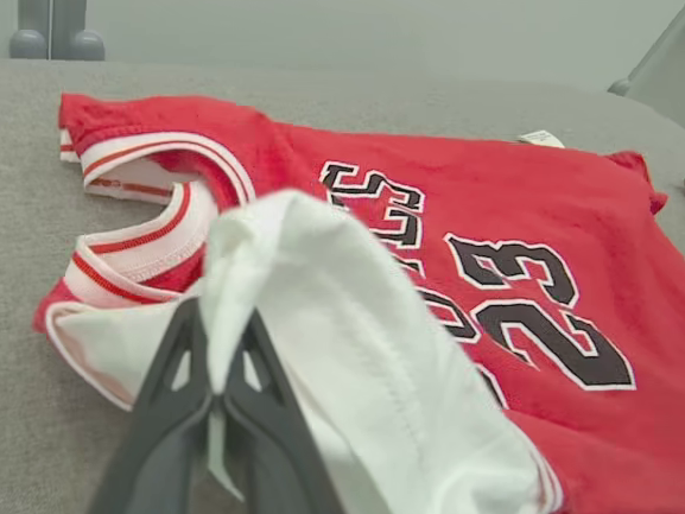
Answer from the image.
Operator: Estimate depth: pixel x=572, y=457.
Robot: 25.8 centimetres
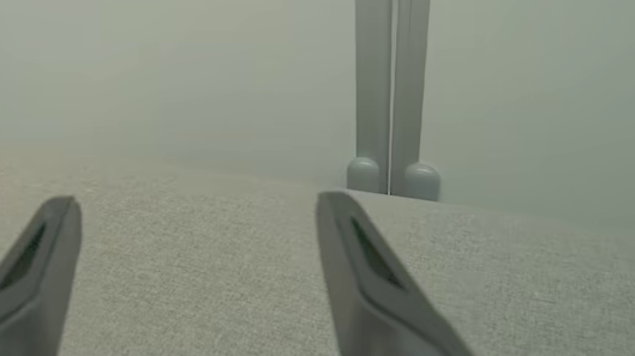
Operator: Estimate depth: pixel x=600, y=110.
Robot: 63.9 centimetres
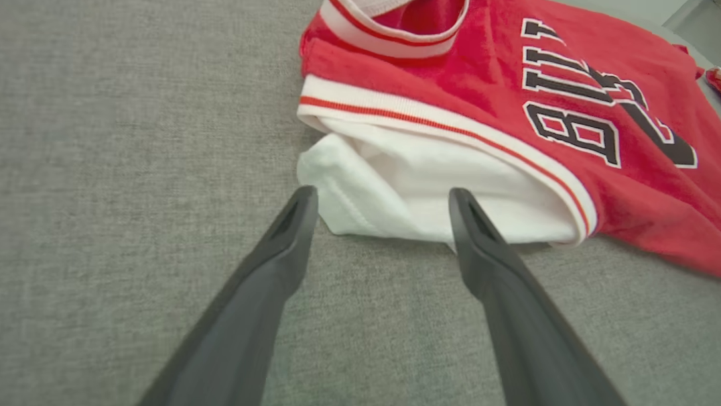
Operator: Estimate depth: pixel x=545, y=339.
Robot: 6.1 centimetres
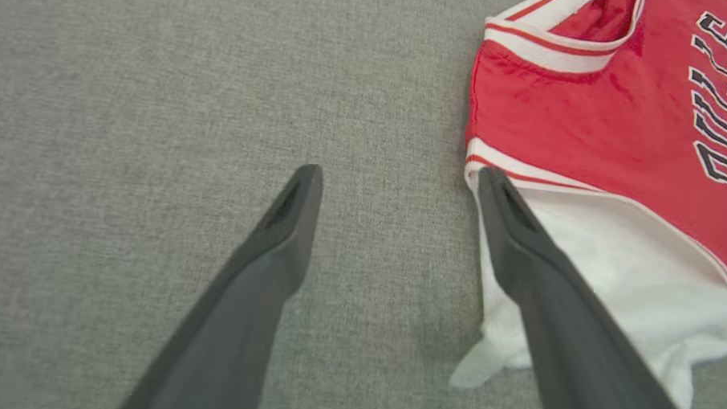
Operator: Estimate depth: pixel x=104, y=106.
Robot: 16.0 centimetres
